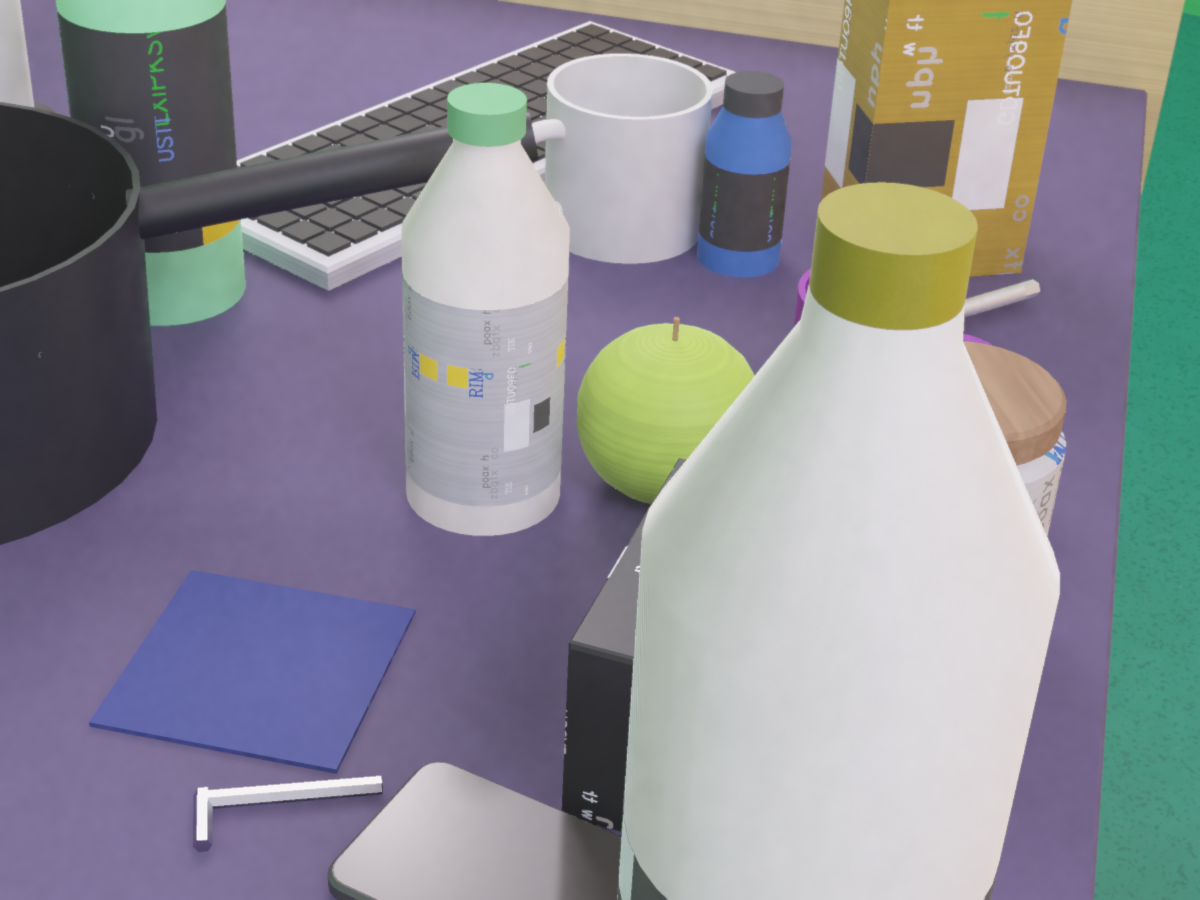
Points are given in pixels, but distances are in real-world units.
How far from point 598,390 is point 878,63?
255mm

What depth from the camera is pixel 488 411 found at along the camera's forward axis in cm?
75.3

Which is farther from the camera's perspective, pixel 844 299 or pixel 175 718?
pixel 175 718

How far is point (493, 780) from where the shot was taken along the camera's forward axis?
0.67 meters

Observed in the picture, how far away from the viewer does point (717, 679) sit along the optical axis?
37.4 centimetres

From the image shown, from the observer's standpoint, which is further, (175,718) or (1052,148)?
(1052,148)

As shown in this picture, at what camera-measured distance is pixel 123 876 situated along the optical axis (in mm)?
622

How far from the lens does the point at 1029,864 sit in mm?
644

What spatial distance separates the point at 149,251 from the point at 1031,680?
611mm

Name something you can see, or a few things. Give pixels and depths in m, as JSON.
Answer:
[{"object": "bottle", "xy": [484, 326], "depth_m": 0.731}, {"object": "mug", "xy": [627, 161], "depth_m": 0.961}]

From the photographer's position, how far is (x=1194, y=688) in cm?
196.4

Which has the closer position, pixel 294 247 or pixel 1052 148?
pixel 294 247

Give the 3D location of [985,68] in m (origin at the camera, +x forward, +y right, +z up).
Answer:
(0.929, 0.190, 0.188)

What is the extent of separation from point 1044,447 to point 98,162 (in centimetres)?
43.4

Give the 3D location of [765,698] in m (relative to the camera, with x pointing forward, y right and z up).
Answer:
(0.369, 0.032, -0.049)

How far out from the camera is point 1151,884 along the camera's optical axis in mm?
1730

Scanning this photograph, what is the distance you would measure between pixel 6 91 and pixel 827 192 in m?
0.44

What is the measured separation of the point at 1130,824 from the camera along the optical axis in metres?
1.79
